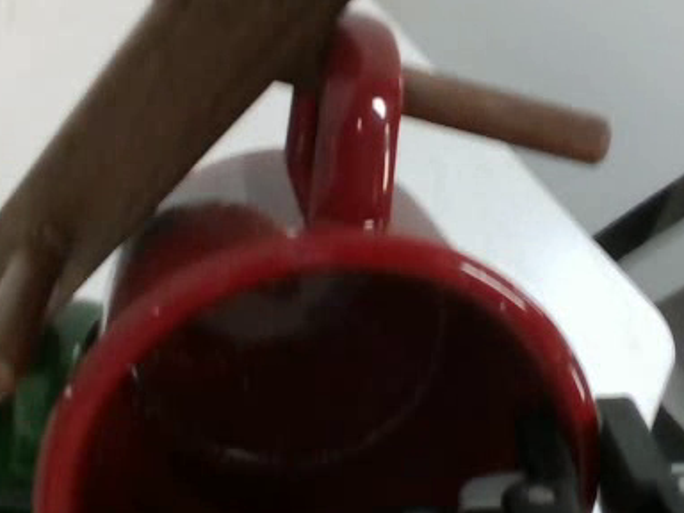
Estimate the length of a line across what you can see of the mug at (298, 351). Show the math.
Actual size ≈ 8.0 cm
Edges: (36, 501), (465, 257)
Apparent size = √((465 - 36)² + (501 - 257)²) = 494 px
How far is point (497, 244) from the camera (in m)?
0.67
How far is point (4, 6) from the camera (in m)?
0.51
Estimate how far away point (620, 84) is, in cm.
108.1
